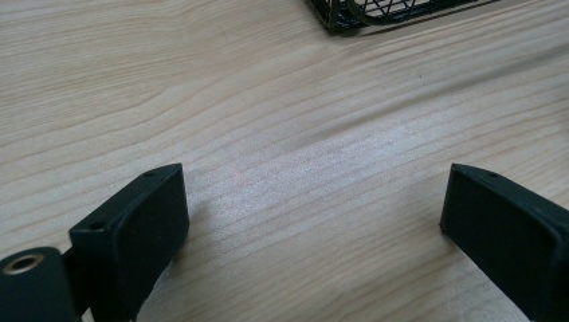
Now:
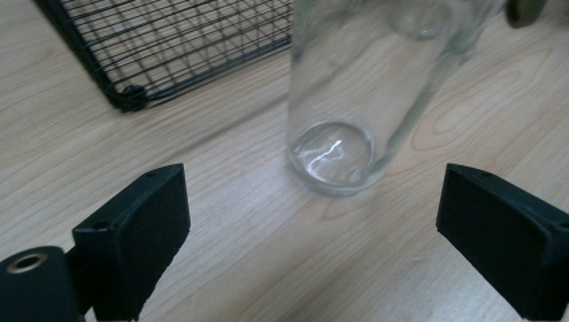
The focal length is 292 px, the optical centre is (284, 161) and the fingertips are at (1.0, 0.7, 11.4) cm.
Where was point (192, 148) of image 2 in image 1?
[431, 98]
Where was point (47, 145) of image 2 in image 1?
[241, 60]
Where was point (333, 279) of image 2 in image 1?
out of view
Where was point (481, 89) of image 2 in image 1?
out of view
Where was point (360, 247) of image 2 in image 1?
out of view
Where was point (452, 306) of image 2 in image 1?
out of view
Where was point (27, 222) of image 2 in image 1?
[224, 150]
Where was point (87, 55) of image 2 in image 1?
out of view
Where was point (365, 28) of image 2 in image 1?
out of view
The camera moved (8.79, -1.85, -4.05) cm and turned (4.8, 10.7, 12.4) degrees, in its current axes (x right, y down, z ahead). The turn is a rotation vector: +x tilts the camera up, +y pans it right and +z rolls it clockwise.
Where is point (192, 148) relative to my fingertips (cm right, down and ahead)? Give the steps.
Match in image 1: (431, 98)
Lens distortion: small
Corrected for the turn = (431, 98) rotated by (-4.8, -10.7, -12.4) degrees = (354, 105)
Disparity in x = 354 - 192 = 162 px
Pixels from centre = 354 - 284 = 70 px
Depth = (focal length * move right - pixels from centre * move ahead) / disparity = (292 * 8.79 - 70 * (-4.05)) / 162 = (2566.68 - (-283.5)) / 162 = 2850.18 / 162 = 17.6 cm
Right of the camera = (x - centre x) * depth / focal length = (192 - 284) * 17.6 / 292 = -5.5 cm
Down from the camera = (y - centre y) * depth / focal length = (148 - 161) * 17.6 / 292 = -0.8 cm
Offset = (right, down, depth) - fingertips = (-5.5, -0.8, 17.6) - (1.0, 0.7, 11.4) = (-6.5, -1.5, 6.2) cm
Would closing now pinch that exact spot? no
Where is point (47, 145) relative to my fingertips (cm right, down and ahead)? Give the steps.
Match in image 1: (241, 60)
Lens distortion: small
Corrected for the turn = (241, 60) rotated by (-4.8, -10.7, -12.4) degrees = (166, 100)
Disparity in x = 166 - 47 = 119 px
Pixels from centre = 166 - 284 = -118 px
Depth = (focal length * move right - pixels from centre * move ahead) / disparity = (292 * 8.79 - (-118) * (-4.05)) / 119 = (2566.68 - 477.9) / 119 = 2088.78 / 119 = 17.6 cm
Right of the camera = (x - centre x) * depth / focal length = (47 - 284) * 17.6 / 292 = -14.3 cm
Down from the camera = (y - centre y) * depth / focal length = (145 - 161) * 17.6 / 292 = -1.0 cm
Offset = (right, down, depth) - fingertips = (-14.3, -1.0, 17.6) - (1.0, 0.7, 11.4) = (-15.3, -1.7, 6.2) cm
Would closing now pinch that exact spot? no
